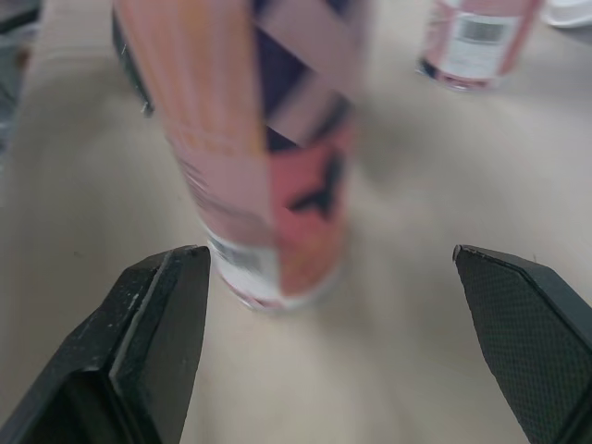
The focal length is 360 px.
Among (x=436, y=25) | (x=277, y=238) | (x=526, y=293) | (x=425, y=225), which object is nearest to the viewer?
(x=526, y=293)

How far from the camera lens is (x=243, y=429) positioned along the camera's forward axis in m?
0.13

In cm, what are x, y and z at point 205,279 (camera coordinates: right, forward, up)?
(-2.4, 9.5, -1.5)

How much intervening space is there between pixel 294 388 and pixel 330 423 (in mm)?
18

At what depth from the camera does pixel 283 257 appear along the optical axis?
13.3 cm

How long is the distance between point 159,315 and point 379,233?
0.14 metres

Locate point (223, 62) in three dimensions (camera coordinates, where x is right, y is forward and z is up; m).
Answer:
(-0.016, 0.076, 0.034)

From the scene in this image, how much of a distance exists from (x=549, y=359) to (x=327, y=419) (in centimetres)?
9.3

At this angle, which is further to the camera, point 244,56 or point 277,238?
point 277,238

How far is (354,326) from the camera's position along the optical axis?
0.519 feet

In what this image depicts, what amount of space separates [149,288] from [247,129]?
4.3 centimetres

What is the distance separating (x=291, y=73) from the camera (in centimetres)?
8.1

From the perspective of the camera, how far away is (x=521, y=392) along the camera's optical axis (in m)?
0.07

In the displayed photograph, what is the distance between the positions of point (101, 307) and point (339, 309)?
11.6cm

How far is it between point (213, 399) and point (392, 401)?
6.9 cm

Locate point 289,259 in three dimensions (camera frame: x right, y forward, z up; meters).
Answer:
(-0.003, 0.135, -0.013)

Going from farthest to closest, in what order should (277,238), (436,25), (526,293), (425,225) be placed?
(436,25), (425,225), (277,238), (526,293)

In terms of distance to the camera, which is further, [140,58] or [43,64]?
[43,64]

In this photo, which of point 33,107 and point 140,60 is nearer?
point 140,60

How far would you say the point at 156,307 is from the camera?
0.210 feet

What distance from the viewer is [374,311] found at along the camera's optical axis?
0.16 metres

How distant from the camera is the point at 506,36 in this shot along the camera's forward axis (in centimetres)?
23.9

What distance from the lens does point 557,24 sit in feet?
1.05
